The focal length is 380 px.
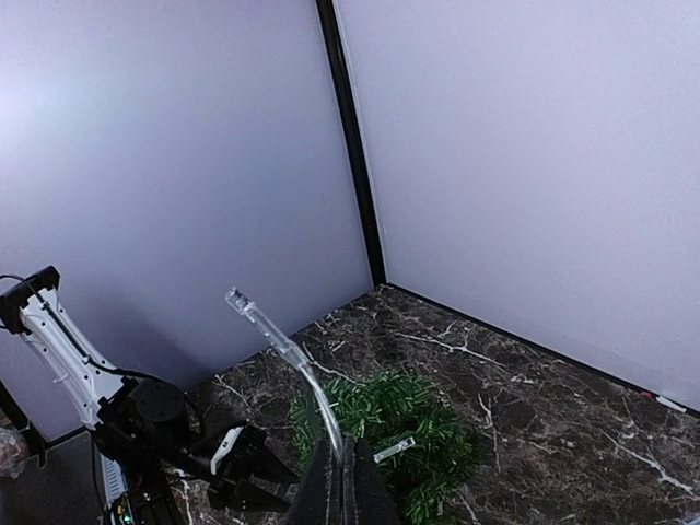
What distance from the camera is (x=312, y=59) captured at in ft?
2.69

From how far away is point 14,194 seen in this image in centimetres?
51.8

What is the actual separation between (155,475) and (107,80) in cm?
74.6

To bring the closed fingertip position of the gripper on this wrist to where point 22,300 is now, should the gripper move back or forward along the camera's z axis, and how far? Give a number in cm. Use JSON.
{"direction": "forward", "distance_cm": 28.0}

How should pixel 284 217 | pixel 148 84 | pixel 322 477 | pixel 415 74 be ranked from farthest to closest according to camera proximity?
pixel 284 217, pixel 415 74, pixel 148 84, pixel 322 477

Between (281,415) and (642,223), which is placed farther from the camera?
(281,415)

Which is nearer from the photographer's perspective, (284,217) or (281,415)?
(281,415)

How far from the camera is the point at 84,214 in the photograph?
616 mm

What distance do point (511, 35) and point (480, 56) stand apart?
0.07 m

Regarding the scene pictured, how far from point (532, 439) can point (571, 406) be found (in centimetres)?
10.1

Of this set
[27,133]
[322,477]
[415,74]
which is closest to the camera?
[322,477]

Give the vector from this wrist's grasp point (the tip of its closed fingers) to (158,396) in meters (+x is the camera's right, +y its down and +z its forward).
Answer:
(-0.207, 0.100, 0.282)

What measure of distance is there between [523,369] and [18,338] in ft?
3.34

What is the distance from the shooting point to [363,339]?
83.6cm

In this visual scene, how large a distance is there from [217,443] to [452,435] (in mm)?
280

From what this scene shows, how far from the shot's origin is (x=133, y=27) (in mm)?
569

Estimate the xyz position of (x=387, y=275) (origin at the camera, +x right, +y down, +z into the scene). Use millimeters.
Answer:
(139, 34, 1080)

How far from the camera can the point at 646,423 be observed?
1.419 ft

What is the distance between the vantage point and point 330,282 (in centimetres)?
101.8

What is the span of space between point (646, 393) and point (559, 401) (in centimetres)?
18.0

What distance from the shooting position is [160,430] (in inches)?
14.13

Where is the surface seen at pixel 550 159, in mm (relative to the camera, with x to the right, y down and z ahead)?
(354, -174, 546)

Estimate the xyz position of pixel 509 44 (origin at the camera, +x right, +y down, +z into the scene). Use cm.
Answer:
(28.3, -36.5, 50.9)

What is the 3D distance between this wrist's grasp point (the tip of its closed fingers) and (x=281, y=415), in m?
0.63

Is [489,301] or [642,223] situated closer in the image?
[642,223]

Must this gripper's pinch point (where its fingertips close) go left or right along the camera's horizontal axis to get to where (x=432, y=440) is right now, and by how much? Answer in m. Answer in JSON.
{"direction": "right", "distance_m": 0.078}

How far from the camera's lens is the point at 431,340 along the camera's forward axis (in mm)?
780
